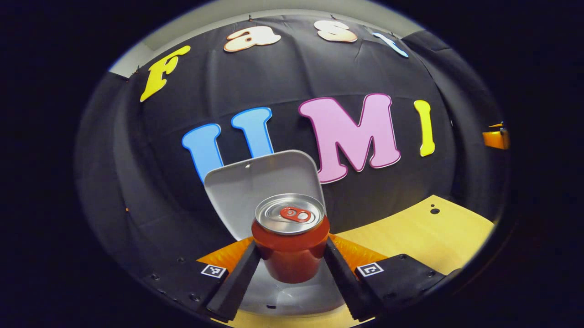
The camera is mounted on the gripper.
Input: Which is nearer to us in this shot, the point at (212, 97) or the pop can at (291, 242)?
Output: pop can at (291, 242)
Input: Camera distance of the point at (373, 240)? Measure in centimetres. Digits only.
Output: 46.1
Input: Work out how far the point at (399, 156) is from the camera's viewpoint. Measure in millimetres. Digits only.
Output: 455
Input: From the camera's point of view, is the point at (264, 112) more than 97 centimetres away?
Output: no
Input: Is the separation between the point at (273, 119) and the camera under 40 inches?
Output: yes
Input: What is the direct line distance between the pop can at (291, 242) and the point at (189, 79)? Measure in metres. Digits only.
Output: 0.639
